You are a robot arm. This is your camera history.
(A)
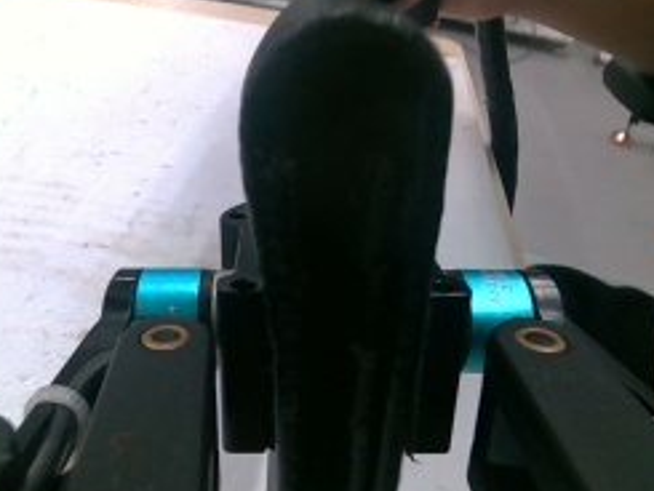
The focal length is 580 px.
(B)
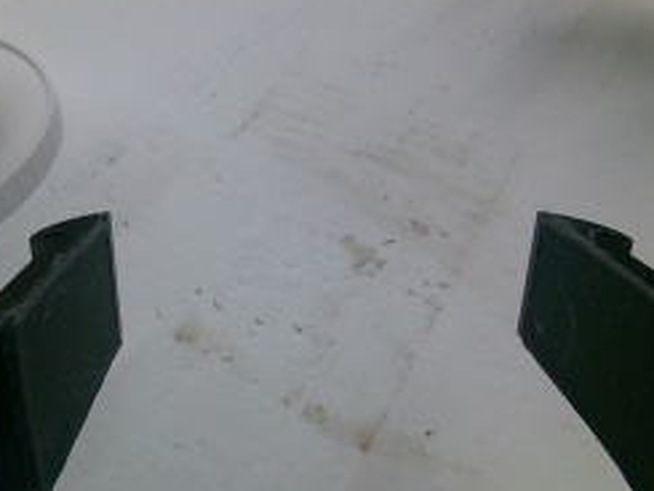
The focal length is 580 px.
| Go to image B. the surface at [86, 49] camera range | 31 cm. |
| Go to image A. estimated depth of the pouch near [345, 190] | 7 cm. |
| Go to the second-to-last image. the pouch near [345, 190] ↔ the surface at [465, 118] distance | 41 cm. |
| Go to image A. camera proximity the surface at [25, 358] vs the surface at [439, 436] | The surface at [439, 436]. |
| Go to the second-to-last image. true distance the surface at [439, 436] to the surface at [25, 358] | 17 cm. |
